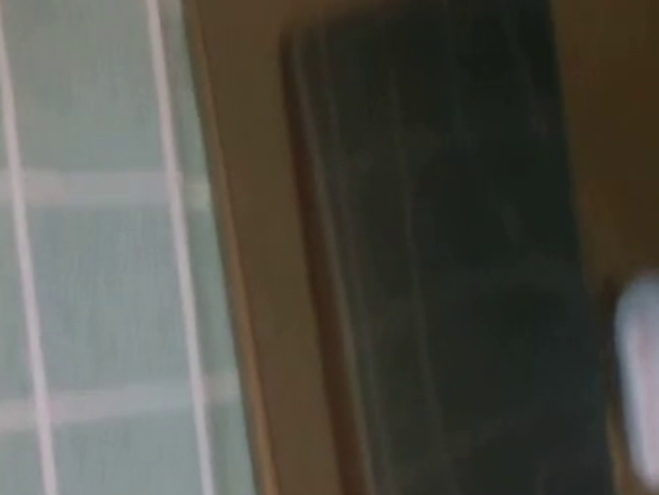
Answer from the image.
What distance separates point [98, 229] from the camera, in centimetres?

29.6

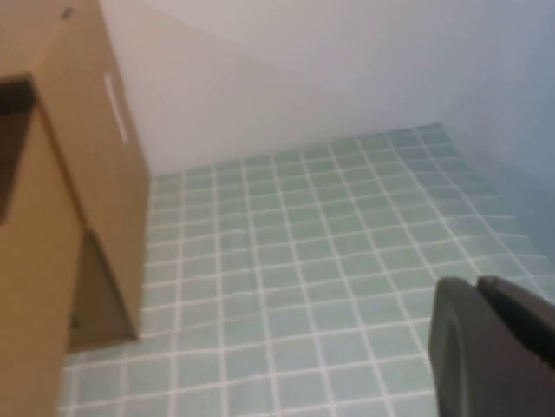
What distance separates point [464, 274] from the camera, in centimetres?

57.3

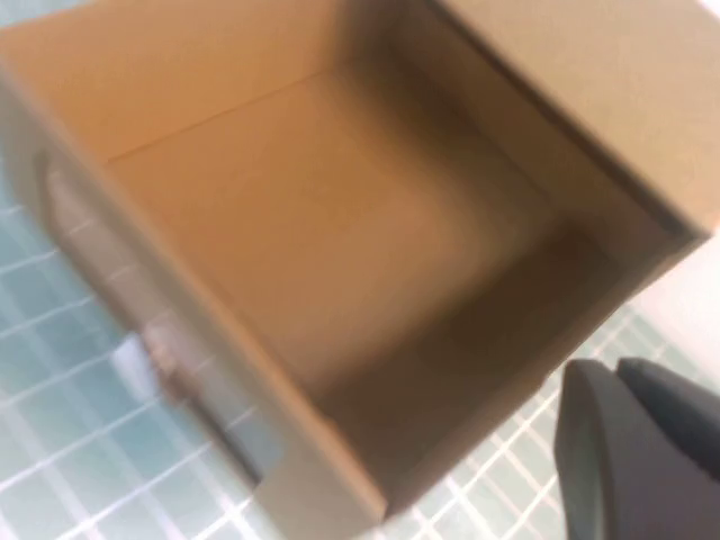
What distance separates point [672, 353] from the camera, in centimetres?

76.3

